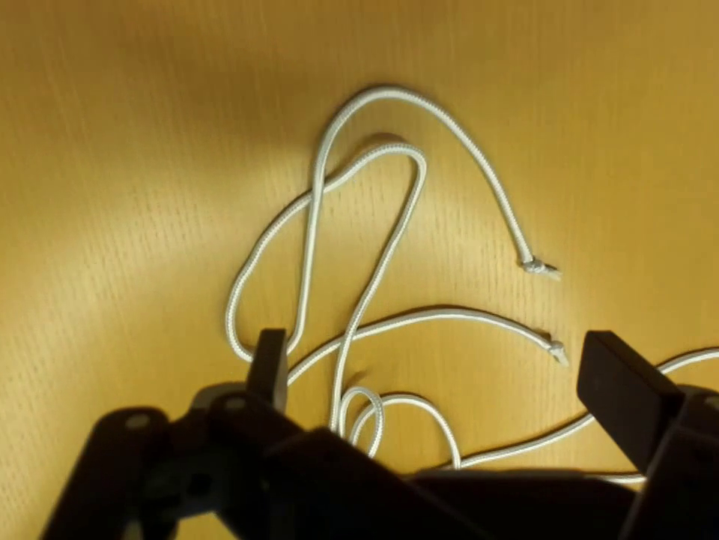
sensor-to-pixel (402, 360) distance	37.7 cm
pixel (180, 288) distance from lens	32.9 cm
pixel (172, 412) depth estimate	35.6 cm
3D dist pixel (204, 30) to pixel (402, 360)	23.6 cm
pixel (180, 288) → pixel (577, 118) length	26.3 cm
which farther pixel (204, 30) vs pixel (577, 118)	pixel (577, 118)
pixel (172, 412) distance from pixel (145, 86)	20.4 cm
